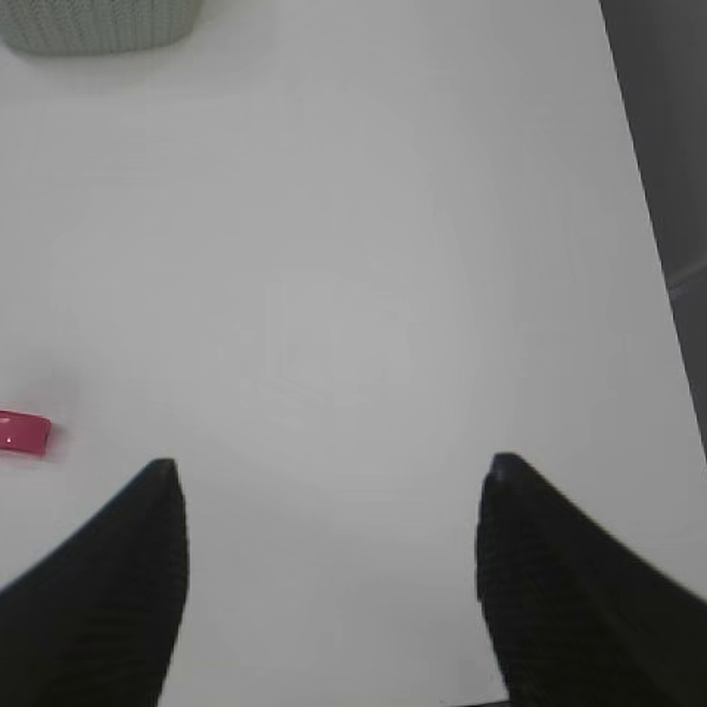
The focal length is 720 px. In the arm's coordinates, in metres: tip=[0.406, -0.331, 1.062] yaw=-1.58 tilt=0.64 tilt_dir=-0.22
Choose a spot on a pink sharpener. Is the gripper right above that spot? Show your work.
Pink sharpener: at (6, 432)
Where the gripper would land: (241, 472)
Offset right in the image ≈ -0.114 m
Offset up in the image ≈ 0.021 m
Image right, in the arm's axes = (cos(yaw), sin(yaw)) = (cos(-1.58), sin(-1.58)) = (-0.009, -1.000)
Image up, in the arm's axes = (-sin(yaw), cos(yaw)) = (1.000, -0.009)
Move = offset right × image right + offset up × image up = -0.114 × (-0.009, -1.000) + 0.021 × (1.000, -0.009) = (0.022, 0.114) m
Target = tip + move = (0.406, -0.331) + (0.022, 0.114) = (0.428, -0.217) m
Length of the move = √(0.022² + 0.114²) = 0.116 m
Lined up (within 0.02 m)? 0.116 ≥ 0.02, so no
